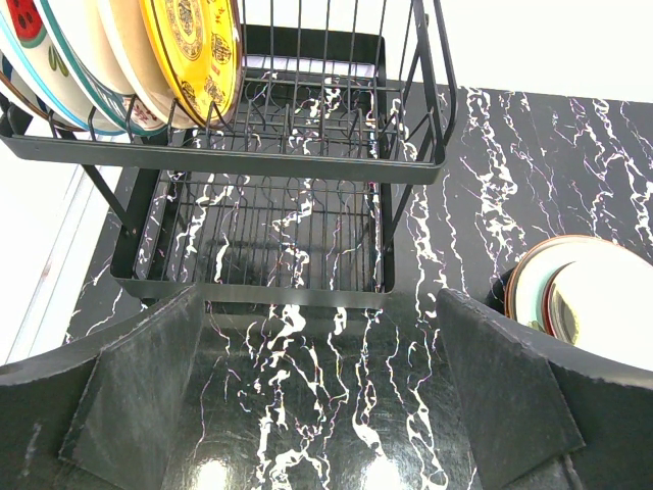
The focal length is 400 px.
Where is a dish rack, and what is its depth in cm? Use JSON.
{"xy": [266, 208], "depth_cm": 50.6}
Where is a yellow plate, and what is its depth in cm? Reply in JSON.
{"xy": [194, 35], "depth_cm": 27.5}
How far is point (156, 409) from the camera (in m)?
0.11
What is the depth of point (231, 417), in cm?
38.9
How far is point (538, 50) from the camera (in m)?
0.59
